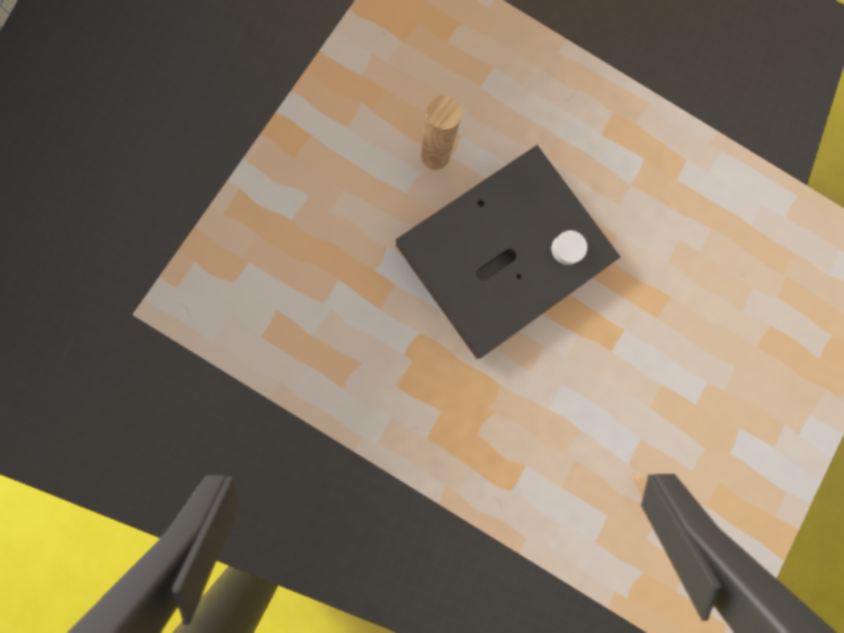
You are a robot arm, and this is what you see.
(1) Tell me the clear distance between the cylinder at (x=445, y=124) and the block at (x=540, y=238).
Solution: 36mm
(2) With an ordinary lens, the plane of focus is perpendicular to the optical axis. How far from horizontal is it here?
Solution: 8 deg
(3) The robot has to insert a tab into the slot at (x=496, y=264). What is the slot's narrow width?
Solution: 12mm
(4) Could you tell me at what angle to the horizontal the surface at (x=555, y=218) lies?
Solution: 0 deg
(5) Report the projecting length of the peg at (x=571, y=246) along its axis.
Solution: 10mm
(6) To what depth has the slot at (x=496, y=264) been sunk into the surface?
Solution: 20mm
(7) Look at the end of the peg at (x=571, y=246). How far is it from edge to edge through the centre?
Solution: 28mm
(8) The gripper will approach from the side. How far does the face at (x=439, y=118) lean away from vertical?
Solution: 89 deg
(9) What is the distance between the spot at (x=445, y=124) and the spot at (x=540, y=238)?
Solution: 130mm
